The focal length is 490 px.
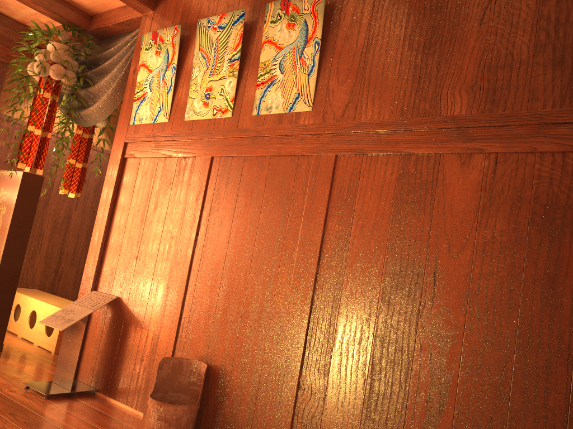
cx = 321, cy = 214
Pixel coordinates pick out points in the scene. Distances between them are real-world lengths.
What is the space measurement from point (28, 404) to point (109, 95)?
2047mm

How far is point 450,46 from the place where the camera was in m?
2.00

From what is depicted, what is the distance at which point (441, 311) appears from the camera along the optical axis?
1.82 metres

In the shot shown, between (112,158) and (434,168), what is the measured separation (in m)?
2.18

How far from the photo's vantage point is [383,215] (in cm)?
204

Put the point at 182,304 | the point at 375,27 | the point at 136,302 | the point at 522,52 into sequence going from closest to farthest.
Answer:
the point at 522,52, the point at 375,27, the point at 182,304, the point at 136,302

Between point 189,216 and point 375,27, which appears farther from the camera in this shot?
point 189,216

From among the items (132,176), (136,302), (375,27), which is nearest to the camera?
(375,27)

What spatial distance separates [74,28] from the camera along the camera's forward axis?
143 inches

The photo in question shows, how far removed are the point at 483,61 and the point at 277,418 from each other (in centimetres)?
168

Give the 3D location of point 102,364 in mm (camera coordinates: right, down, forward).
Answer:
(-1264, 867, 2855)

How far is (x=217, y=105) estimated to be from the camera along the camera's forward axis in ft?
8.88

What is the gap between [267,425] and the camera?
2129 mm

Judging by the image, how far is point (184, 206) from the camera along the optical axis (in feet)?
8.98

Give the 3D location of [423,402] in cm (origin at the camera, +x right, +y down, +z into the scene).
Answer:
(37, 68, 179)

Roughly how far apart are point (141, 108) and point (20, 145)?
1.15 meters

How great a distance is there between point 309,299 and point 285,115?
908 mm

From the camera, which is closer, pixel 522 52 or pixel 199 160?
pixel 522 52

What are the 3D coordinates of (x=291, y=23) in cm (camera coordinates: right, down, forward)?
(-15, -96, 247)

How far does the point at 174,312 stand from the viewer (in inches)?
102

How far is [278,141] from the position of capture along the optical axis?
2.43 metres

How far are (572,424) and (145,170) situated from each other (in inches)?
99.9

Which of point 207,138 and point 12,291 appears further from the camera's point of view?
point 12,291
